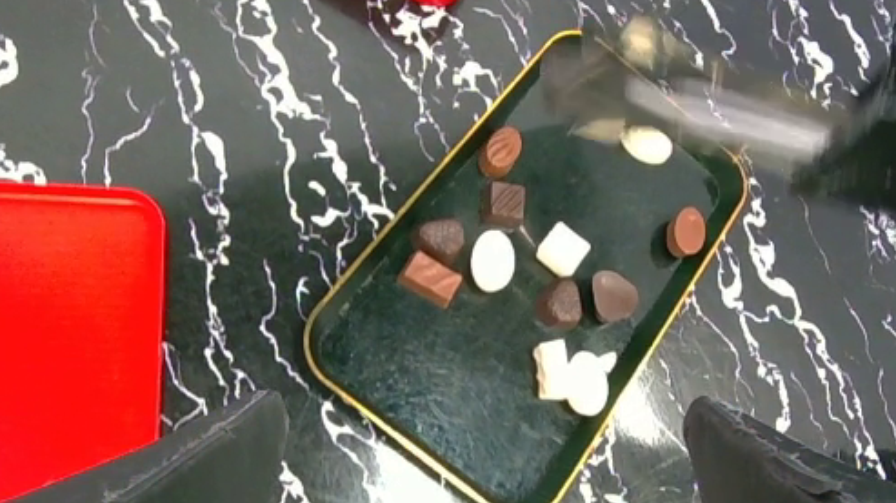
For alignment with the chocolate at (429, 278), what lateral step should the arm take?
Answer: Left: 3.9 centimetres.
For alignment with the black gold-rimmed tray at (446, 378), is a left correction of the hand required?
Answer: Yes.
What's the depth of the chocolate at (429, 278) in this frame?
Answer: ~43.4 centimetres.
